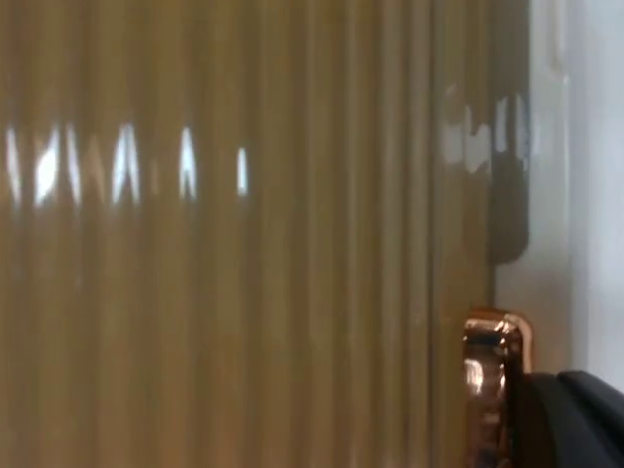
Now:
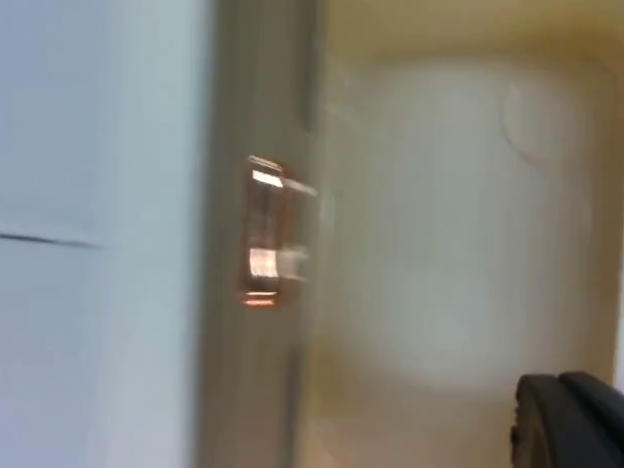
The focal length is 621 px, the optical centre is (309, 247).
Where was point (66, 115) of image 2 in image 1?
out of view
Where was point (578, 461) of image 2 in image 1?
on the gripper
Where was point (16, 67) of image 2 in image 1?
out of view
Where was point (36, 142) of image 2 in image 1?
out of view
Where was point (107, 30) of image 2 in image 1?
out of view
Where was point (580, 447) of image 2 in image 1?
on the gripper
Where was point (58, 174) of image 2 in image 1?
out of view
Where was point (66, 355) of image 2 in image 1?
out of view
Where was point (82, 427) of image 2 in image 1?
out of view
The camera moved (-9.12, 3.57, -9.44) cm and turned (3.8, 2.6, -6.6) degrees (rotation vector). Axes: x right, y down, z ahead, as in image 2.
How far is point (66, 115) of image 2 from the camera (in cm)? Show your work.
In image 1: out of view, so can't triangulate
Estimated depth: about 46.3 cm
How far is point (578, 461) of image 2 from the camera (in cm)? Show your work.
In image 1: it moves with the camera, so can't triangulate
Estimated depth: about 8.5 cm
